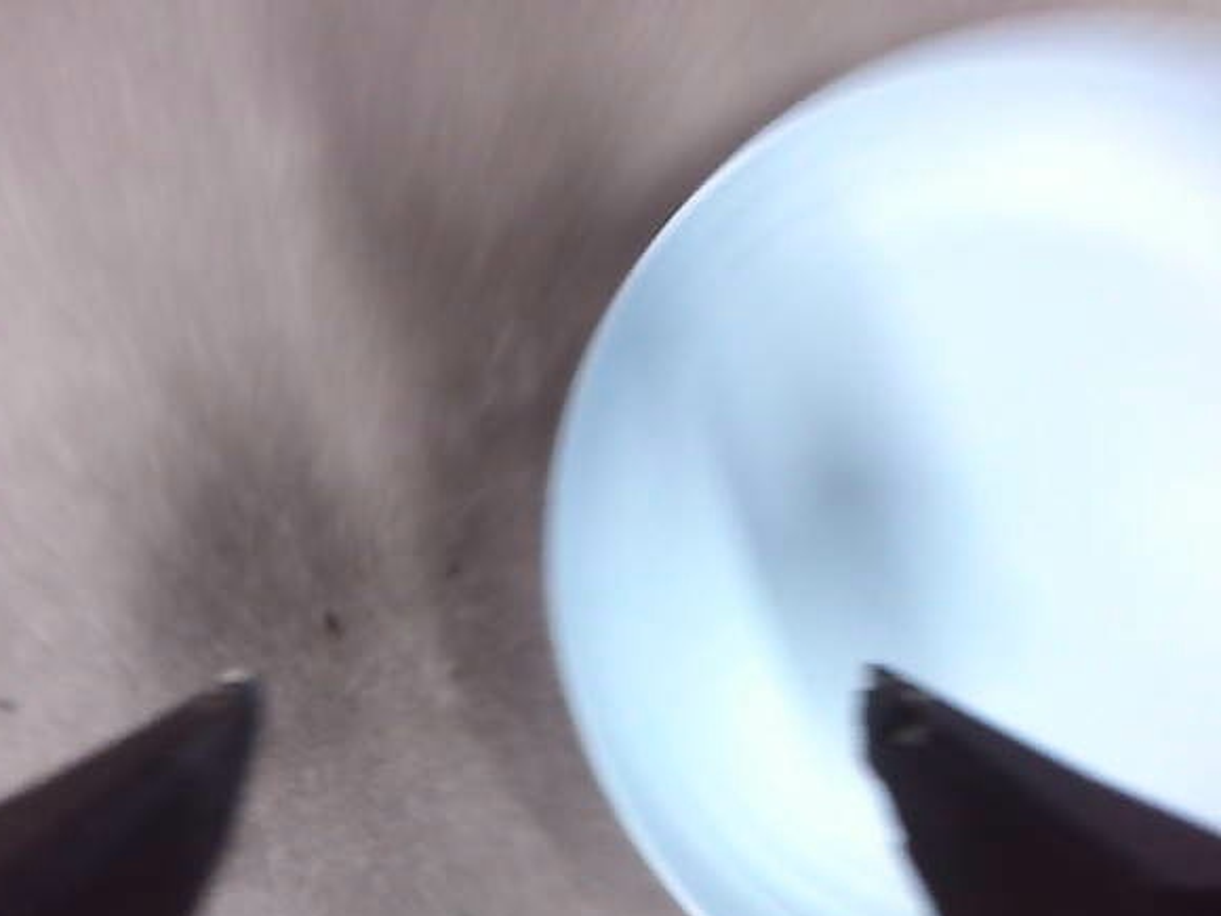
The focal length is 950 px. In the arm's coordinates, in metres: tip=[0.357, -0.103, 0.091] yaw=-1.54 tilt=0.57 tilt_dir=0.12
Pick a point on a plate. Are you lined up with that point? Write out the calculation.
Plate: at (895, 405)
Spot straight below the gripper: (589, 728)
Offset right in the image: about 0.067 m
Offset up in the image: about 0.068 m
Image right, in the arm's axes = (cos(yaw), sin(yaw)) = (cos(-1.54), sin(-1.54)) = (0.031, -1.000)
Image up, in the arm's axes = (-sin(yaw), cos(yaw)) = (1.000, 0.031)
Move = offset right * image right + offset up * image up = 0.067 * (0.031, -1.000) + 0.068 * (1.000, 0.031) = (0.070, -0.065) m
New position = tip + move = (0.357, -0.103) + (0.070, -0.065) = (0.427, -0.168) m
Distance to move = sqrt(0.070^2 + (-0.065)^2) = 0.096 m
Lined up (within 0.02 m)? 0.096 >= 0.02, so no
